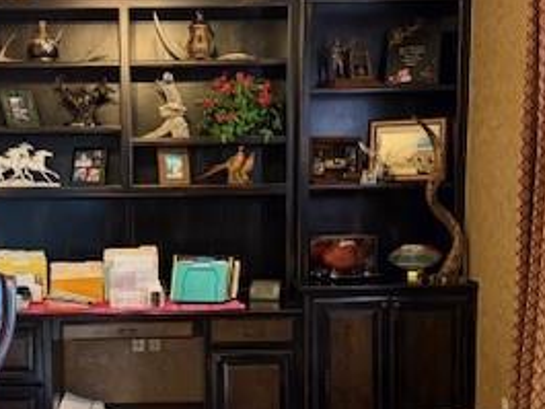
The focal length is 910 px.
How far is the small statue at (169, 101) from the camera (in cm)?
453.1
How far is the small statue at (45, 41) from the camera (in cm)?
448.4
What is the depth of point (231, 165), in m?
4.562
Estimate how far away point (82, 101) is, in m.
4.559
